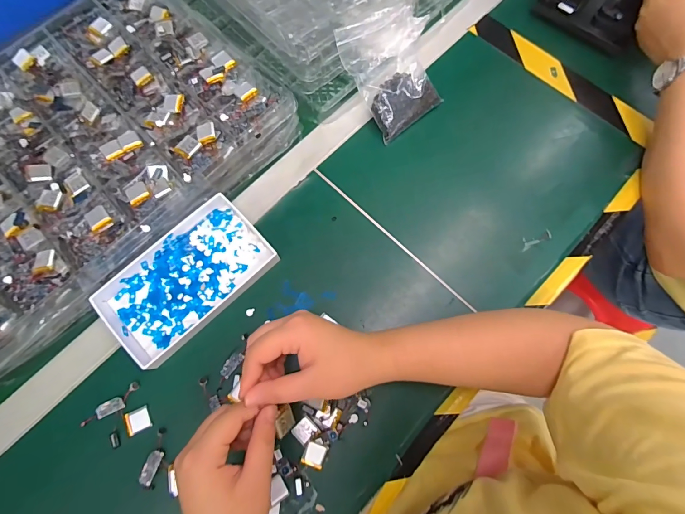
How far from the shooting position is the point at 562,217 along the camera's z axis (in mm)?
423

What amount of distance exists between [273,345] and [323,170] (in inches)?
9.40

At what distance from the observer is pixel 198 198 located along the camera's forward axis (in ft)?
1.341

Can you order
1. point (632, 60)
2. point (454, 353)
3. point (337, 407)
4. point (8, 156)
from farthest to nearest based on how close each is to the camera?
point (632, 60)
point (8, 156)
point (337, 407)
point (454, 353)

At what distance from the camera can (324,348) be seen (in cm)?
28.5

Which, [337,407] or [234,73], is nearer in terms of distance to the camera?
[337,407]

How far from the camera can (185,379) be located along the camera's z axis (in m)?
0.385

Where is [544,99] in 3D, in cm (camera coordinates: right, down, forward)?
(26.0, -20.2, 46.6)

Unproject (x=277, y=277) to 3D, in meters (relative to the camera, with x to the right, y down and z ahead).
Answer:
(-0.073, 0.023, 0.403)

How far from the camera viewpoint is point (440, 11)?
0.482 meters

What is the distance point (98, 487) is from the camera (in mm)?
479

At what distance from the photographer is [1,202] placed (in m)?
0.390

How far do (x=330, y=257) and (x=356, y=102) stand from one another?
210mm

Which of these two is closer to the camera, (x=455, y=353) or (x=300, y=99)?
(x=455, y=353)

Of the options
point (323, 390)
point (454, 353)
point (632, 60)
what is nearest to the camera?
point (323, 390)

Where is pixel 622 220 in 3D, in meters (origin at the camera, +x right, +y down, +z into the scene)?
(0.455, -0.060, 0.589)

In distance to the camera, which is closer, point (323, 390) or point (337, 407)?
point (323, 390)

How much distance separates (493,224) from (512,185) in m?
0.056

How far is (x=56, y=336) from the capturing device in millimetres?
392

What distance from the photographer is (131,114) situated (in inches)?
16.35

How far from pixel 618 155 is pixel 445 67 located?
0.793ft

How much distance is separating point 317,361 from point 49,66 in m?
0.484

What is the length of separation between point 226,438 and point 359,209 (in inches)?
10.64
